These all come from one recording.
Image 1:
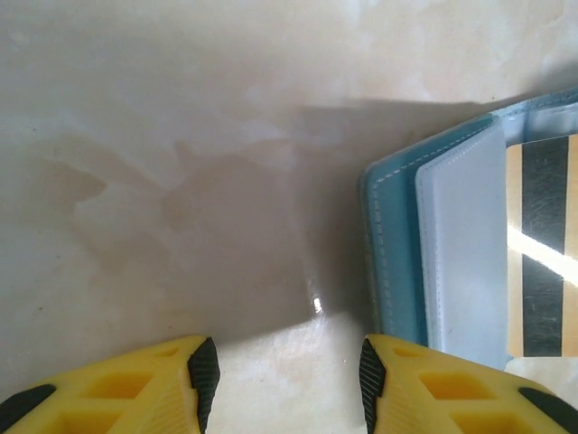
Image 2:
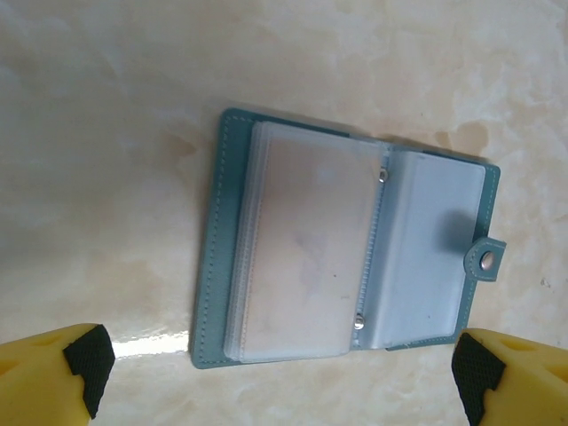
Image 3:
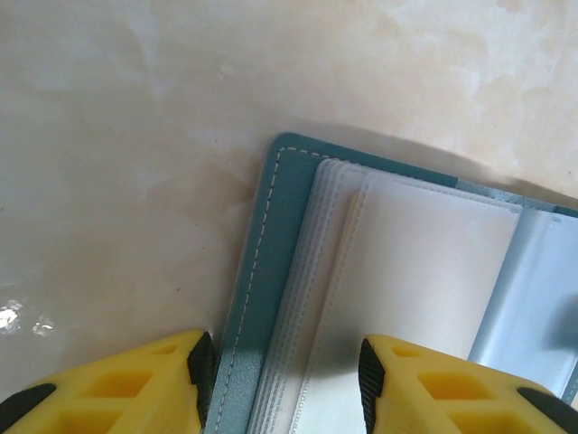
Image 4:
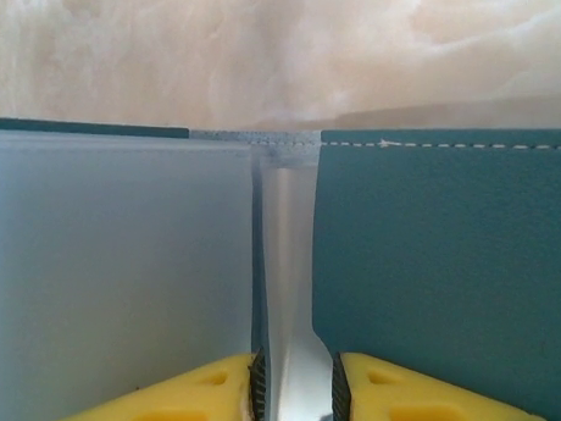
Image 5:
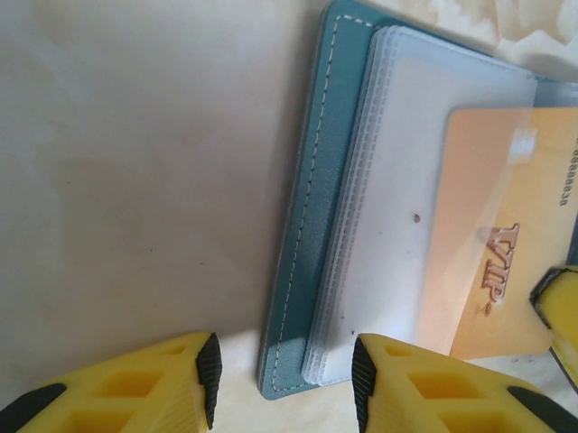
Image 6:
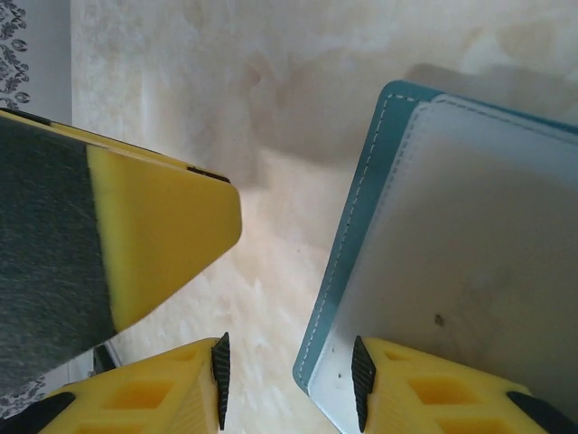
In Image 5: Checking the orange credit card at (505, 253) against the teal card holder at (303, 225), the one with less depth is the teal card holder.
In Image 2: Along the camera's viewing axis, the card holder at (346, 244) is 15.1 centimetres out.
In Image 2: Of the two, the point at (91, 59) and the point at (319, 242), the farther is the point at (319, 242).
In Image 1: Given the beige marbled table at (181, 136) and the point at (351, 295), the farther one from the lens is the point at (351, 295).
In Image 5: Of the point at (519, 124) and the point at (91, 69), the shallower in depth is the point at (91, 69).
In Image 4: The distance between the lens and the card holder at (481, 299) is 7.4 centimetres.
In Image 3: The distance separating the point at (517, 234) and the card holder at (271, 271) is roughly 7.9 centimetres.
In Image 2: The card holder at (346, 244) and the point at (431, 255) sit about 5.5 centimetres from each other.
